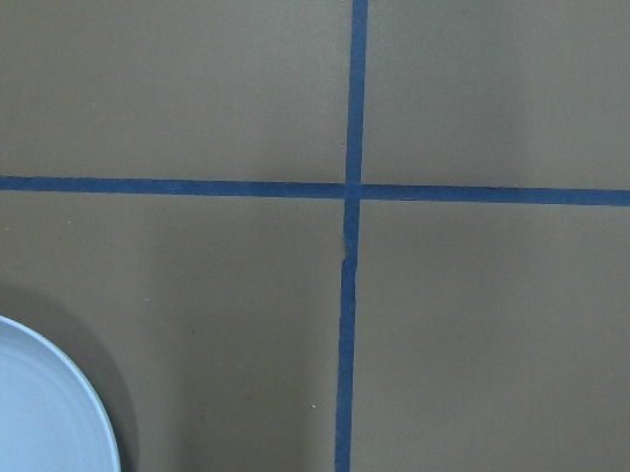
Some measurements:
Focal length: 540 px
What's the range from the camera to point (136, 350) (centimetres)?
around 37 cm

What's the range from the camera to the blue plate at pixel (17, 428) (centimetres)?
around 37 cm

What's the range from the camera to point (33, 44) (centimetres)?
around 38 cm

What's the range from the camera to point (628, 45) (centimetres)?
around 35 cm

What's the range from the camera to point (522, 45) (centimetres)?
around 35 cm

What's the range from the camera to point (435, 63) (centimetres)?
around 36 cm

